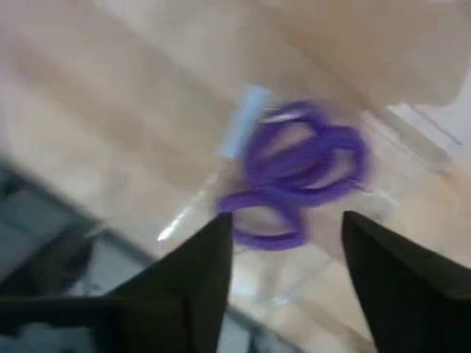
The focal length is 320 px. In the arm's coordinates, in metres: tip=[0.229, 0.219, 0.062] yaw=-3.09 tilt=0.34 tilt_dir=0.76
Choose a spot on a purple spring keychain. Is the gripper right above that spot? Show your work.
Purple spring keychain: at (281, 191)
Spot straight below the gripper: (315, 150)
Error right in the image ≈ -0.014 m
Error up in the image ≈ -0.023 m
Image right, in the arm's axes = (cos(yaw), sin(yaw)) = (cos(-3.09), sin(-3.09)) = (-0.999, -0.052)
Image up, in the arm's axes = (-sin(yaw), cos(yaw)) = (0.052, -0.999)
Move = error right * image right + error up * image up = -0.014 * (-0.999, -0.052) + (-0.023) * (0.052, -0.999) = (0.013, 0.024) m
Goal = tip + move = (0.229, 0.219) + (0.013, 0.024) = (0.242, 0.243) m
Distance to move = sqrt(0.013^2 + 0.024^2) = 0.027 m
Lined up (within 0.02 m)? 0.027 >= 0.02, so no
